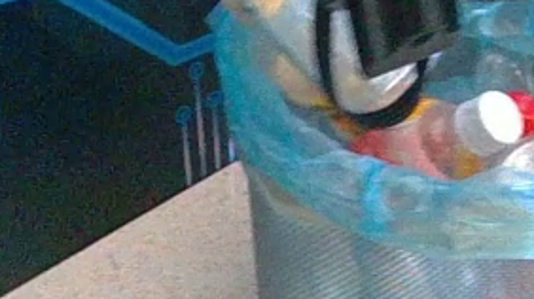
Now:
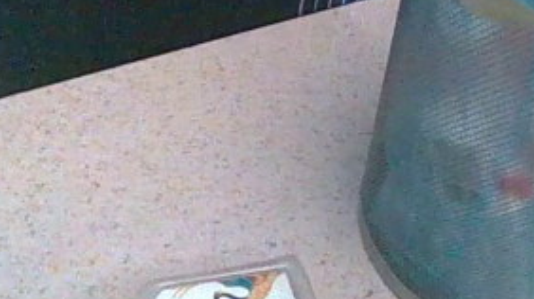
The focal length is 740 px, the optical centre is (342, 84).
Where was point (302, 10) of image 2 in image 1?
[190, 179]
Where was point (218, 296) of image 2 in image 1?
out of view
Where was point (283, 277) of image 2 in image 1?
out of view
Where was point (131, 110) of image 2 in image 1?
out of view
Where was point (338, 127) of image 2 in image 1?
out of view
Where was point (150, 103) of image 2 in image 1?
out of view
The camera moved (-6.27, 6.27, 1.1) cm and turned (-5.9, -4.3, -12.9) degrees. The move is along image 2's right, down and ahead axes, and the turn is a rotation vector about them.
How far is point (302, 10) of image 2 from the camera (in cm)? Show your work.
Match in image 1: (190, 179)
Lens distortion: small
Corrected for the turn = (190, 179) rotated by (5.9, 4.3, 12.9) degrees = (239, 73)
Parallax in x = 239 − 302 = -63 px
Pixels from centre = 239 − 342 = -103 px
Depth = (focal length × move right − pixels from centre × move ahead) ÷ parallax = (740 × (-6.27) − (-103) × 1.1) ÷ (-63) = (-4639.8 − (-113.3)) ÷ (-63) = -4526.5 ÷ (-63) = 71.8 cm
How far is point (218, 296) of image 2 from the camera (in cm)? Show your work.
Match in image 1: out of view, so can't triangulate
Depth by eye ≈ 40.4 cm
